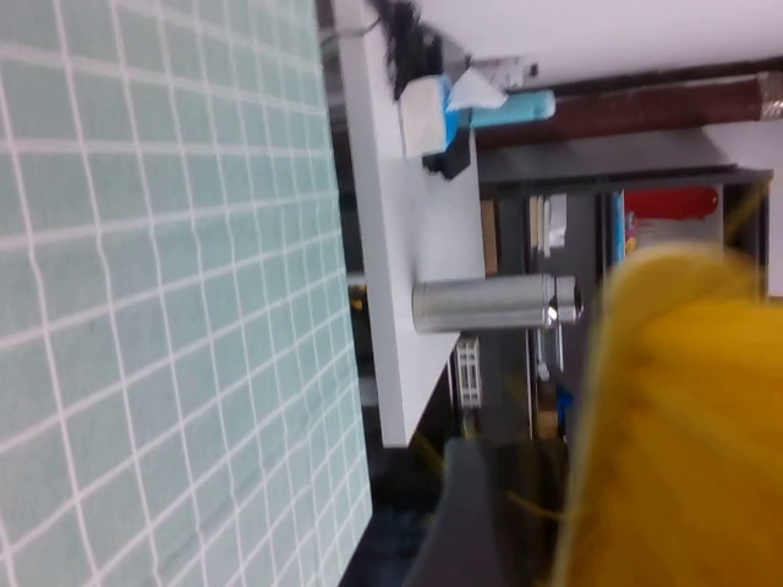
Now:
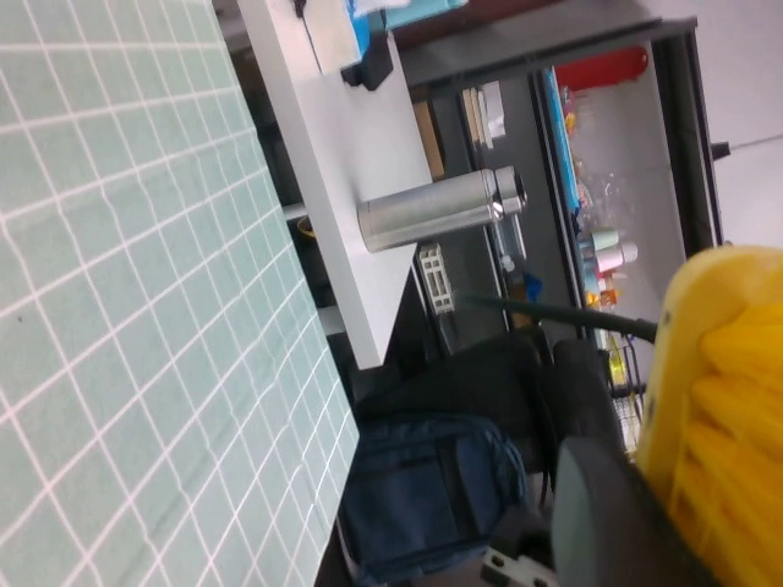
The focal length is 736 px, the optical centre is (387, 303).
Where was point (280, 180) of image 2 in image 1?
[348, 246]
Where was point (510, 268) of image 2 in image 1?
[545, 377]
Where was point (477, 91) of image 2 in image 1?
[544, 200]
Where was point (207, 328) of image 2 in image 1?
[256, 373]
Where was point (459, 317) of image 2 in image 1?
[484, 415]
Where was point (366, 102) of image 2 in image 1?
[440, 189]
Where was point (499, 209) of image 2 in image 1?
[553, 316]
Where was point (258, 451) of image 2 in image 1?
[276, 508]
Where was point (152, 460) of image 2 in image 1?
[178, 493]
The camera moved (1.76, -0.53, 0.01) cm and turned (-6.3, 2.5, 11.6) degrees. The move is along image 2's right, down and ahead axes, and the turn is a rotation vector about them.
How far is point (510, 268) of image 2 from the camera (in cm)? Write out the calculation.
In image 1: (545, 377)
Lens distortion: small
Corrected for the turn = (545, 377) rotated by (6.3, -2.5, -11.6) degrees = (515, 266)
Shift in x = 515 − 510 = 5 px, too small to triangulate
Depth ≈ 269.0 cm
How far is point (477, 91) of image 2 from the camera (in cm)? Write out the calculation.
In image 1: (544, 200)
Lens distortion: small
Corrected for the turn = (544, 200) rotated by (6.3, -2.5, -11.6) degrees = (482, 91)
Shift in x = 482 − 477 = 5 px, too small to triangulate
Depth ≈ 253.1 cm
